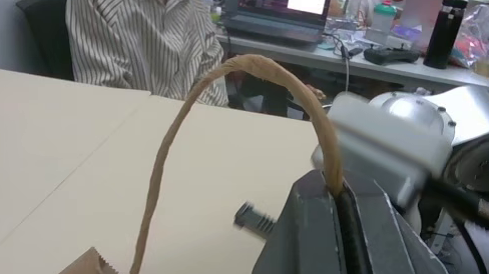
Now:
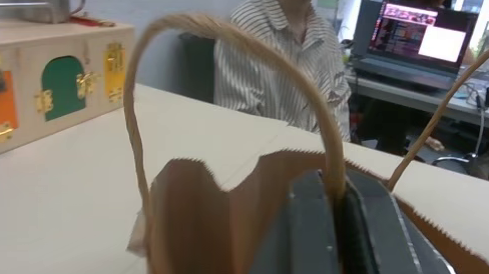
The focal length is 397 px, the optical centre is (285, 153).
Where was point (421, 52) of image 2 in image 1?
[289, 6]
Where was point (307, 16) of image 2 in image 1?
out of view
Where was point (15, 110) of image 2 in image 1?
out of view
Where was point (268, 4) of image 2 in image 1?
out of view
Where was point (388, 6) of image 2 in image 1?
out of view
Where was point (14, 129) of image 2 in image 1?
out of view
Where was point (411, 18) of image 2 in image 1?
out of view
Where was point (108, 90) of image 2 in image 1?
out of view
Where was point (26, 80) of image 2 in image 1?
out of view
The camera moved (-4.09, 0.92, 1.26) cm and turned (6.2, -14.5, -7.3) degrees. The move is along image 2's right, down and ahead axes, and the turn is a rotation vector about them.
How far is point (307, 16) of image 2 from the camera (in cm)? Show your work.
In image 1: out of view, so can't triangulate
Estimated depth ~ 104.0 cm
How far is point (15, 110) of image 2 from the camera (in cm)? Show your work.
In image 1: out of view, so can't triangulate
Estimated depth ~ 57.5 cm
